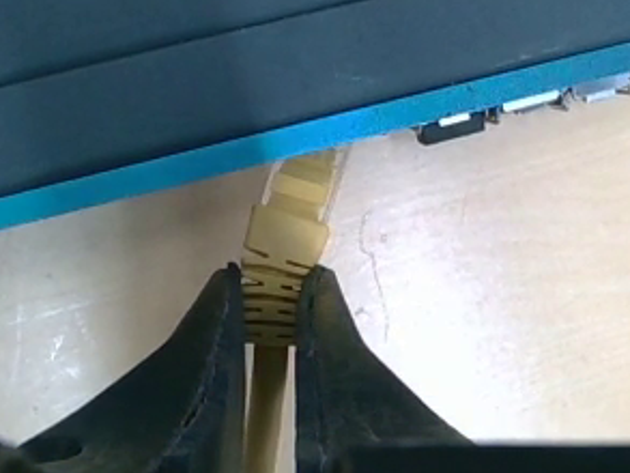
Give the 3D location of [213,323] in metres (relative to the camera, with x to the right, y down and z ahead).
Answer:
(-0.013, 0.011, 0.113)

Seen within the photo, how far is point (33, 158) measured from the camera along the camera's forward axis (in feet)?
0.416

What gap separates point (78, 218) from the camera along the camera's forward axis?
171 mm

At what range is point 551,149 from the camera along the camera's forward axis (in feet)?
0.593

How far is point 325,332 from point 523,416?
10.0 centimetres

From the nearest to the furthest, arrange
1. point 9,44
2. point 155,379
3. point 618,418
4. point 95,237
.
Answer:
1. point 155,379
2. point 9,44
3. point 95,237
4. point 618,418

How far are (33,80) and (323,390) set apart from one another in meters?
0.067

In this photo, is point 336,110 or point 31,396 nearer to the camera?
point 336,110

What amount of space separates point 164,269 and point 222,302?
0.182ft

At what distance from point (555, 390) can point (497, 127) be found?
6.2 centimetres

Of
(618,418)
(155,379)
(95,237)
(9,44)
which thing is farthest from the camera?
(618,418)

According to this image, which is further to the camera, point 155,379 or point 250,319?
point 250,319

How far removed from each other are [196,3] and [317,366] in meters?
0.059

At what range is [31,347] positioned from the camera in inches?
6.95

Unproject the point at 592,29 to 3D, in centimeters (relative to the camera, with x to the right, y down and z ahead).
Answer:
(4.4, -3.3, 13.2)

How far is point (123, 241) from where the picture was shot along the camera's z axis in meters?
0.174

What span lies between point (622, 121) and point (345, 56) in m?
0.081

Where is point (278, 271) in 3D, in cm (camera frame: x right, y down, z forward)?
(-0.6, 0.6, 13.8)

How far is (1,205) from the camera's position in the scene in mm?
127

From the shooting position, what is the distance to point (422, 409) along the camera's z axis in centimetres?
8.7

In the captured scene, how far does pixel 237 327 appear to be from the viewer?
0.115 metres

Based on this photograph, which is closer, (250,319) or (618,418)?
(250,319)

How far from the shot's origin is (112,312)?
177mm
